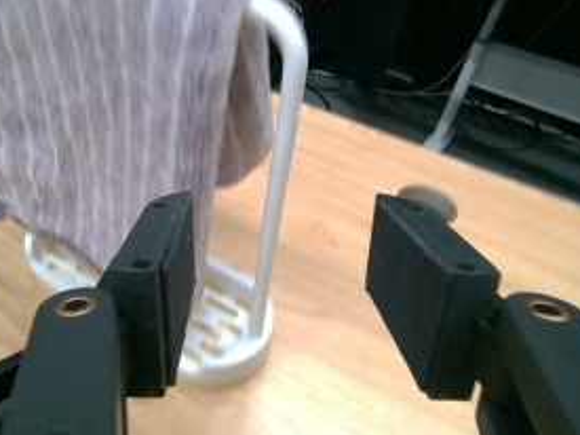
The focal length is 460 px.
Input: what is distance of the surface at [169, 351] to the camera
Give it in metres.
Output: 0.076
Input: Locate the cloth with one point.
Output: [93, 89]
